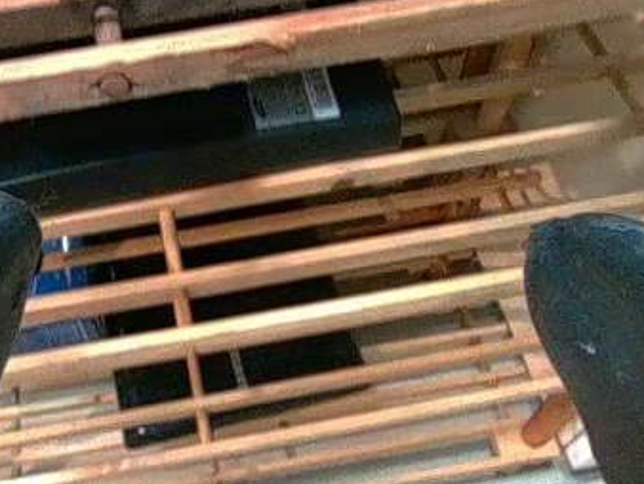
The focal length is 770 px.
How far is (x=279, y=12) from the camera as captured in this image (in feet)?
0.762

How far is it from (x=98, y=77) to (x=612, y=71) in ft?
1.265

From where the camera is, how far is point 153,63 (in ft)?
0.663

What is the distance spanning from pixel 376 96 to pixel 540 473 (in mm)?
539

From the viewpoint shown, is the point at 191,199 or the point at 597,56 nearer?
the point at 191,199

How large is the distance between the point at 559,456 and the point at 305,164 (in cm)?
53.2

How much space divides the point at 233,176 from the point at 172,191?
0.109ft

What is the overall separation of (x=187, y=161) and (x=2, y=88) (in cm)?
18.9

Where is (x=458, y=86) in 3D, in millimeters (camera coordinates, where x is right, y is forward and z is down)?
(79, 461, -92)

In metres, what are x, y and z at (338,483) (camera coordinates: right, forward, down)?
(0.013, 0.787, 0.235)

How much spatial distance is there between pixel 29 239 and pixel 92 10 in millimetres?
142

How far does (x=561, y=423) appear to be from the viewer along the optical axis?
76.0 centimetres

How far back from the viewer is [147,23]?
8.80 inches

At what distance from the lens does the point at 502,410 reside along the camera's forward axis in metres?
0.785

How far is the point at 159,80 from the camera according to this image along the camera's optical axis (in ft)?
0.680

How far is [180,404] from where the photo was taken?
59.6 centimetres

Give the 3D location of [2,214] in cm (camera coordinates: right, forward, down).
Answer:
(-3.8, 8.8, -0.3)

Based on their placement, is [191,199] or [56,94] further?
[191,199]

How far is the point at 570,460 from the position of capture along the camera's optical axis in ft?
2.671

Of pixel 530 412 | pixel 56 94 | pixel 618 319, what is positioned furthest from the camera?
pixel 530 412

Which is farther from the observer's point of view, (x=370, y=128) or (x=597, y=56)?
(x=597, y=56)

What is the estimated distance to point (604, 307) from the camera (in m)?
0.089

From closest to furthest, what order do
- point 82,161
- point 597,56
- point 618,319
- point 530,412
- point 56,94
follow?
point 618,319 → point 56,94 → point 82,161 → point 597,56 → point 530,412
